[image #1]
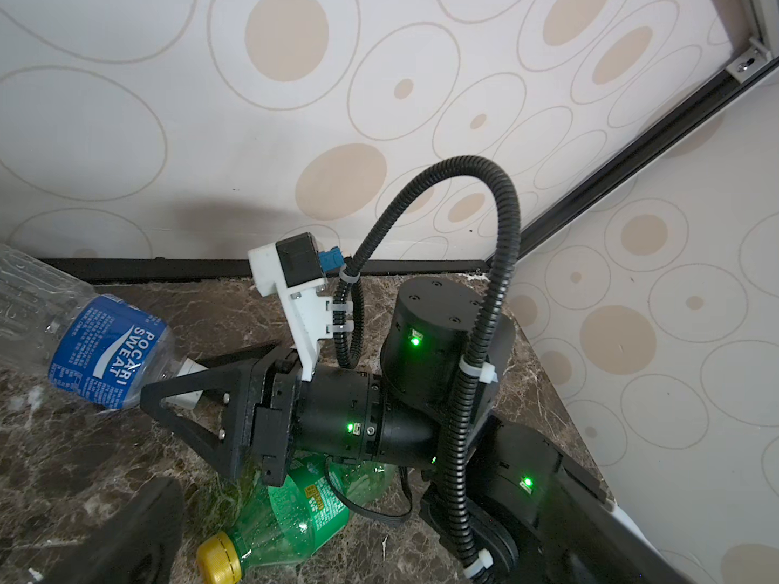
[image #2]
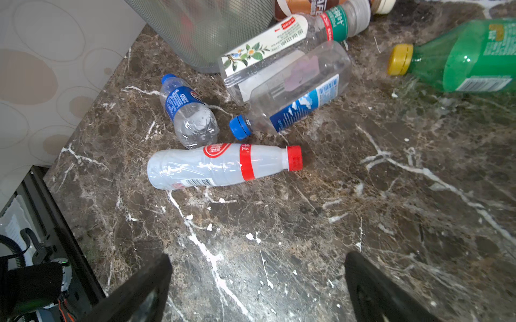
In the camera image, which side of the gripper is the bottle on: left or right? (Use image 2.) right
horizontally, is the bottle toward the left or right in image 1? left
